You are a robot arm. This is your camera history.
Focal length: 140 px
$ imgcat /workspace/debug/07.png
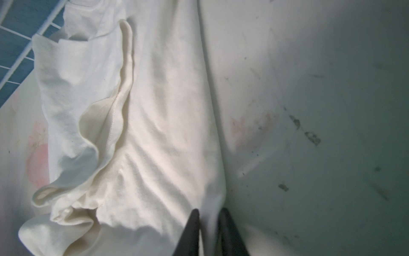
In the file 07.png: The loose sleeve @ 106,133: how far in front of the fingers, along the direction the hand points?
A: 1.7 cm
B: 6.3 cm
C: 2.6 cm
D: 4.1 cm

B

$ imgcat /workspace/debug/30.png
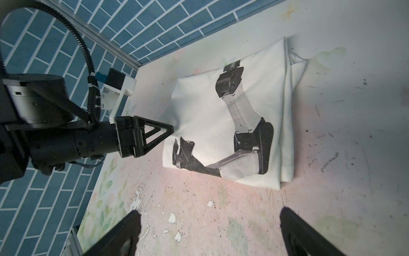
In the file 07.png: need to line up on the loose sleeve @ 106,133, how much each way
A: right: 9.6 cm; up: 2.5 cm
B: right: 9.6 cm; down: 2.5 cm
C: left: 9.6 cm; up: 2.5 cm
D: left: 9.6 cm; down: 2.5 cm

C

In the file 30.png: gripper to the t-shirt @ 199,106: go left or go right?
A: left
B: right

A

